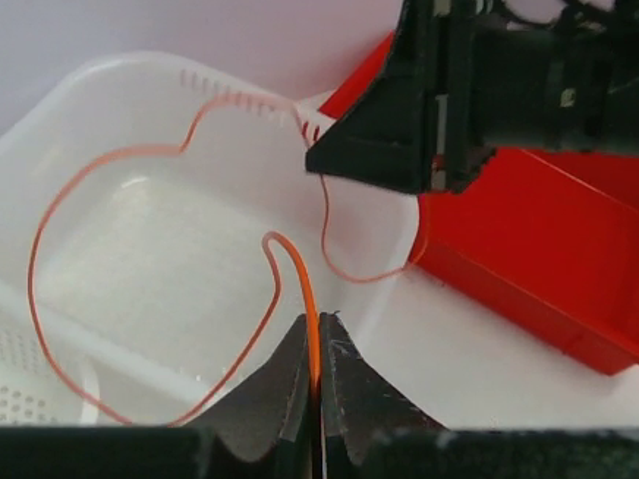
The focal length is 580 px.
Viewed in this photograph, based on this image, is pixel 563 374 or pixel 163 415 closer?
pixel 163 415

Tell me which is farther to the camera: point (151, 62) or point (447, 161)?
point (151, 62)

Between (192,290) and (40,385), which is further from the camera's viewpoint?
(192,290)

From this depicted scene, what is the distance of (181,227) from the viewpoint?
2.034 feet

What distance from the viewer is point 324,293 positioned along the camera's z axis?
23.68 inches

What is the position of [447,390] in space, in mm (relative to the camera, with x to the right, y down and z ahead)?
(127, 149, 562)

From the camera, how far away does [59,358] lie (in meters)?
0.452

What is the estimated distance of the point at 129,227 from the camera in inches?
24.00

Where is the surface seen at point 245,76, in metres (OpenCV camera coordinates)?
(-0.086, -0.188, 0.672)

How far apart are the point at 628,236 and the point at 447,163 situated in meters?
0.545

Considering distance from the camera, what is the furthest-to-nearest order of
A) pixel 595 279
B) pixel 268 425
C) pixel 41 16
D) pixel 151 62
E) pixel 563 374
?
pixel 595 279
pixel 563 374
pixel 151 62
pixel 41 16
pixel 268 425

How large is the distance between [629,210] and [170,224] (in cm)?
57.4

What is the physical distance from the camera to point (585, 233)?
0.707 meters

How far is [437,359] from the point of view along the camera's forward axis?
579mm

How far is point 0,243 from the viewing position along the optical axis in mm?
484

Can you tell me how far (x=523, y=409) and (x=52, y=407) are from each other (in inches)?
17.36

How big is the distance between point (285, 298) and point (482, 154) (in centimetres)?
33.9

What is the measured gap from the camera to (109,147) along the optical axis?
588 millimetres

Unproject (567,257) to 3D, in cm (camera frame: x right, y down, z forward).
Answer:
(29.6, 2.1, 68.2)

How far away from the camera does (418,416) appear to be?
8.2 cm

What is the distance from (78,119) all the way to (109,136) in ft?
0.138

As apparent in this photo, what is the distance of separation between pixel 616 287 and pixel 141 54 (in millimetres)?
578

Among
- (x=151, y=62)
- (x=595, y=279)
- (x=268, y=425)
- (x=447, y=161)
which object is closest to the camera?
(x=268, y=425)
